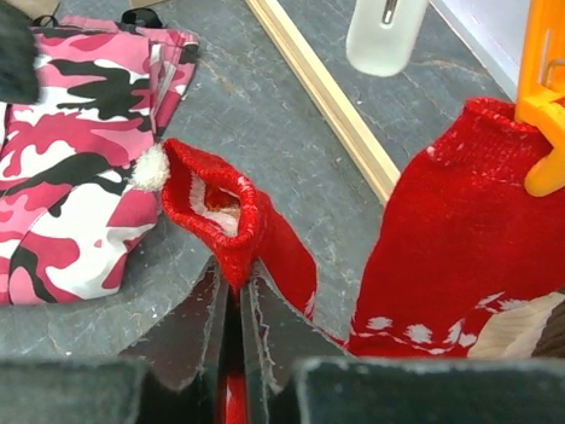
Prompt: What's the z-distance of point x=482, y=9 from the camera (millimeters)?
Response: 610 millimeters

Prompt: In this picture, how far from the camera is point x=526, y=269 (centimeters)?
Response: 17.1 centimeters

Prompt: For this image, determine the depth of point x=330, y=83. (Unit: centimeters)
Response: 52.7 centimeters

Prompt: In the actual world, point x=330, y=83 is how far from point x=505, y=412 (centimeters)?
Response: 51.4 centimeters

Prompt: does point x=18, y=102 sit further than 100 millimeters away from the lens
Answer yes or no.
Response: no

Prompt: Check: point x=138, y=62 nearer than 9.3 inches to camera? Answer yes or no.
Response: no

